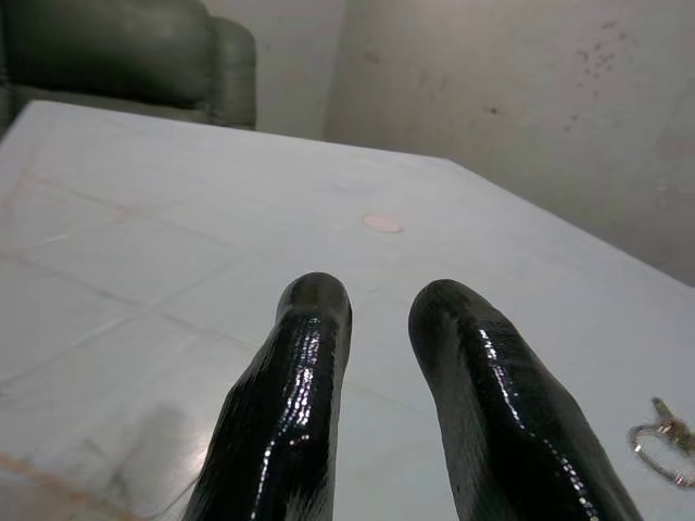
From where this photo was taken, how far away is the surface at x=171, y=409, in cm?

21.2 cm.

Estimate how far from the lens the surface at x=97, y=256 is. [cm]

31.5 cm.

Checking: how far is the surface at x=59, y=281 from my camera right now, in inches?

11.0 in.

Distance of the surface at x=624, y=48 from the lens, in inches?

31.8 in.

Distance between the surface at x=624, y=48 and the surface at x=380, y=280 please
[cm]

76.0 cm.

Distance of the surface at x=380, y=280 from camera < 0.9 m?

Yes.

